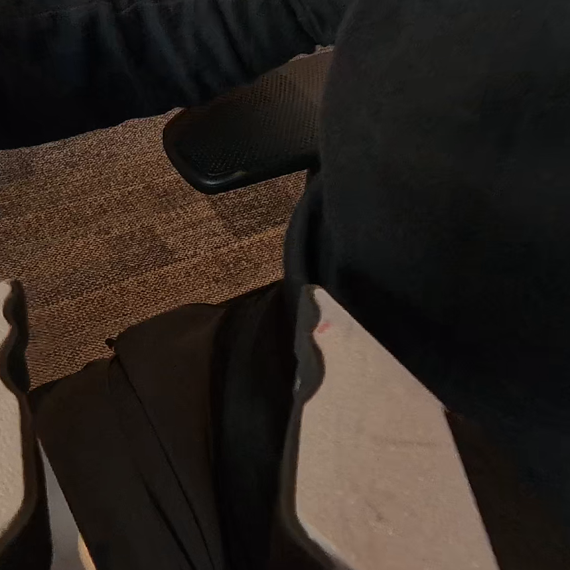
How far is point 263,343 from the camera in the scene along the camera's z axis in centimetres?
30.0

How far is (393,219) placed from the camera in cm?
18.7

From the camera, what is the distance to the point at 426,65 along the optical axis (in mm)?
174

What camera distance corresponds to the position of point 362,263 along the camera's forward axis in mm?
201
